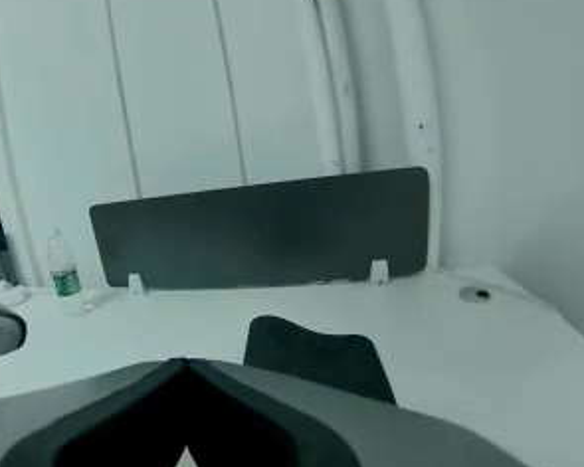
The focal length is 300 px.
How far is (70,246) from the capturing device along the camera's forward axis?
0.772m

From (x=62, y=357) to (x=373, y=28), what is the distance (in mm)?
1000

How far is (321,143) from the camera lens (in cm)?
65.7

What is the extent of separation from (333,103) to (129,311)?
2.170 feet

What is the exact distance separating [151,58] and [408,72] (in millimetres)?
624

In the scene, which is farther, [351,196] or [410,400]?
[351,196]

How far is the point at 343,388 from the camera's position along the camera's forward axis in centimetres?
41.5

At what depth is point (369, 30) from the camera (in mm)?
659

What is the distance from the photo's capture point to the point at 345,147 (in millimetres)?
676

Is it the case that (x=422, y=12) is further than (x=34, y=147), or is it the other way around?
(x=34, y=147)

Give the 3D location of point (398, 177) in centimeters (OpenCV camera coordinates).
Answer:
(22.4, -11.3, 63.8)

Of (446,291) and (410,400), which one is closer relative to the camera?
(410,400)

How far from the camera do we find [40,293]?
2.251 feet

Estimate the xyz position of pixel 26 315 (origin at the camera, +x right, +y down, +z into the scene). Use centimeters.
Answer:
(-67.4, 23.7, 57.0)

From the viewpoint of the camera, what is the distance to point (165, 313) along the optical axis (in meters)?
0.616

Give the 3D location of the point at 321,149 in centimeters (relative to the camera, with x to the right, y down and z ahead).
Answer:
(6.9, -18.2, 66.0)

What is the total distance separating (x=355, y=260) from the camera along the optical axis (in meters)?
0.695

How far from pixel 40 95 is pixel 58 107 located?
0.085 m

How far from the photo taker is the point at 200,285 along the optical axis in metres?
0.708

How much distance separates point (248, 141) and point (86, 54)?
0.535 meters

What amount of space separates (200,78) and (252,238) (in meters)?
0.424
